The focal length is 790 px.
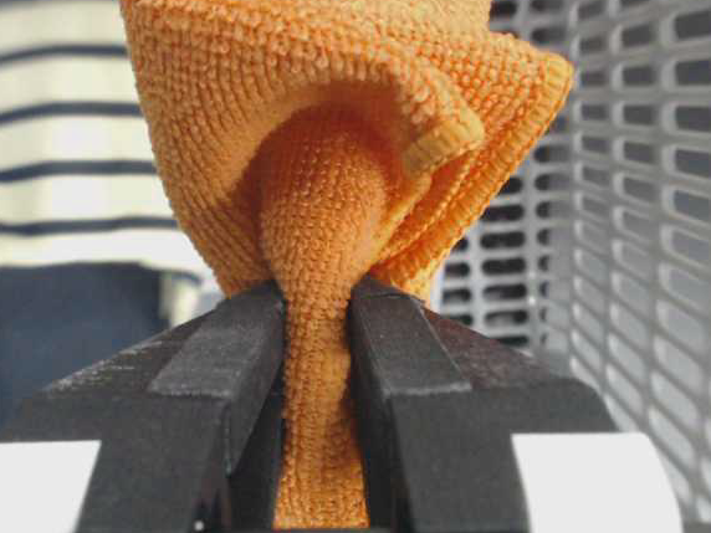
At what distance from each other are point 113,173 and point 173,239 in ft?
0.102

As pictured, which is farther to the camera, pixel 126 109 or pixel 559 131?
pixel 559 131

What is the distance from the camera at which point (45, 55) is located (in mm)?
252

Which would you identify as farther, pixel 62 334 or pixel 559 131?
pixel 559 131

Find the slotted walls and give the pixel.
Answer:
[649, 210]

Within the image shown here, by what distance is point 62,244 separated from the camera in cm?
26.9

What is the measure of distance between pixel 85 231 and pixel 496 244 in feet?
0.730

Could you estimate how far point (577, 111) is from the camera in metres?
0.368

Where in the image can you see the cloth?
(327, 148)

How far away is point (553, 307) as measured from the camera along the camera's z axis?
418mm

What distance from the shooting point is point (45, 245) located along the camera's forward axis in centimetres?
26.9

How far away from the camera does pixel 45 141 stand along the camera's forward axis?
0.844ft

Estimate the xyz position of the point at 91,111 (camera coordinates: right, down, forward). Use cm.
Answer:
(-8.7, -5.1, 25.9)

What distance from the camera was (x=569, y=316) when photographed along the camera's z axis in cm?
40.0

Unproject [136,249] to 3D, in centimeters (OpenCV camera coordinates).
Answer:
(-7.7, -0.6, 27.6)

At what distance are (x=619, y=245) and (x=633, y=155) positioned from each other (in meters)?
0.039

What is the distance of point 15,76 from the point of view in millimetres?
253

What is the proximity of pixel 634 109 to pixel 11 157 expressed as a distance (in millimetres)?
236

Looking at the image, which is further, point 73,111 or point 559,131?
point 559,131
